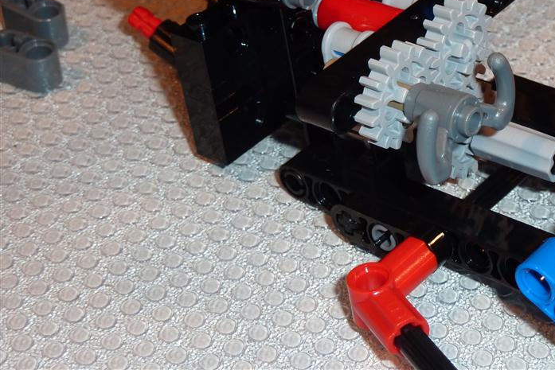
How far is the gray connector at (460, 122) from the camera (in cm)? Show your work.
Endpoints: (406, 117), (513, 73)
True size ~ 1.9 cm
Size in pixels = sqrt((513 - 406)**2 + (117 - 73)**2) = 116 px
Focal length ~ 1480 px
Distance from the camera = focal length * true size / size in pixels = 1480 * 1.9 / 116 = 24.2 cm
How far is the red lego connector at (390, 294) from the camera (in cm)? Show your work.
Endpoints: (396, 246), (396, 354)
True size ~ 1.7 cm
Size in pixels = 354 - 246 = 108 px
Distance from the camera = focal length * true size / size in pixels = 1480 * 1.7 / 108 = 23.3 cm
